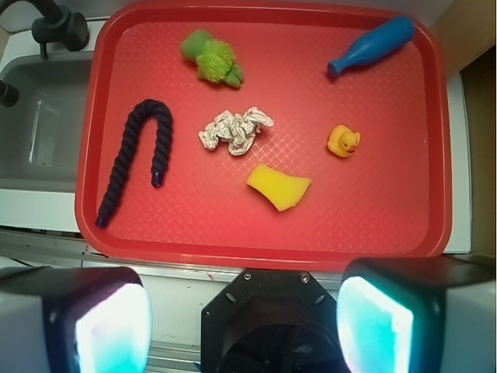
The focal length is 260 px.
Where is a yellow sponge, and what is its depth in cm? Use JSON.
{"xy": [279, 187], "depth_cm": 27.0}
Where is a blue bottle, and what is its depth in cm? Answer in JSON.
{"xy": [371, 47], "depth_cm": 27.5}
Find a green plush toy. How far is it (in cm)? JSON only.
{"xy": [212, 57], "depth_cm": 28.3}
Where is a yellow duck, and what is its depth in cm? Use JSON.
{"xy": [343, 141], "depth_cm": 27.4}
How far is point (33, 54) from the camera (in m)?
0.329
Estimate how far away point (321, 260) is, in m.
0.268
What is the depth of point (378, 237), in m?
0.280
